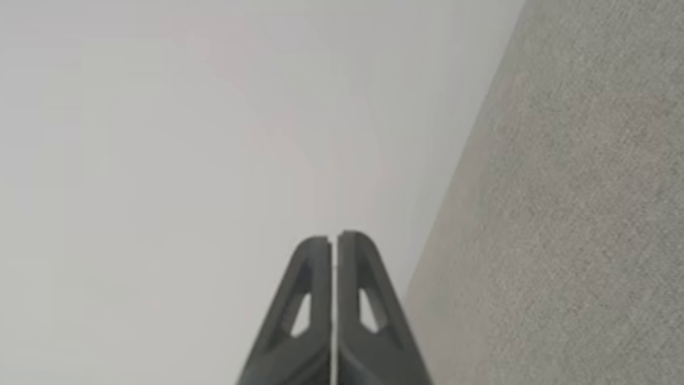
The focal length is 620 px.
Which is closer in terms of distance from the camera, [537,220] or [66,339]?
[537,220]

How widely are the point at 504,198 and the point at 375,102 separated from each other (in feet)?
0.999

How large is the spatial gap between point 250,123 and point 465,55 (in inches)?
8.85

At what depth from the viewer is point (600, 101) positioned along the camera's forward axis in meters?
0.268

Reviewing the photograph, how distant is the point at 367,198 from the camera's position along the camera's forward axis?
2.275 feet

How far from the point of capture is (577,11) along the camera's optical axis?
303 millimetres

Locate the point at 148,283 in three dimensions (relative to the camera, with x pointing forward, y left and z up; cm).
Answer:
(72.4, 22.4, -10.5)

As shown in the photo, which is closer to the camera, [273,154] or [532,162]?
[532,162]

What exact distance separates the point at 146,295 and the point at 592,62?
23.38 inches

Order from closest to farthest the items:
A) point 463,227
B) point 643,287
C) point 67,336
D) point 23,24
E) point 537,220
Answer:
point 643,287 → point 537,220 → point 463,227 → point 23,24 → point 67,336

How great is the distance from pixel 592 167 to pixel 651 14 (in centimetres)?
6.5

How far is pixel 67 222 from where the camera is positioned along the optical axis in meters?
0.663

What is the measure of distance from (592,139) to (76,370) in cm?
72.2

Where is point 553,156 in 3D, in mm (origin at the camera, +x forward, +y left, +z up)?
(297, -100, 17)

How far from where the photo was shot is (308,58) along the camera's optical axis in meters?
0.596

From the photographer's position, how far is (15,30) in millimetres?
543

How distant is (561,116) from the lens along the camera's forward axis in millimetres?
298

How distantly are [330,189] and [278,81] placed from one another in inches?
5.49

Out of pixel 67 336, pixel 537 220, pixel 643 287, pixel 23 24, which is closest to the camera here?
pixel 643 287

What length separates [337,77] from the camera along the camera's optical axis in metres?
0.610

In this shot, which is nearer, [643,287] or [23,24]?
[643,287]

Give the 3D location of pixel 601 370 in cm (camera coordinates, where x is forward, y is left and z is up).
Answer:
(23.9, -9.6, -6.5)

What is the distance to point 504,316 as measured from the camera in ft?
1.047
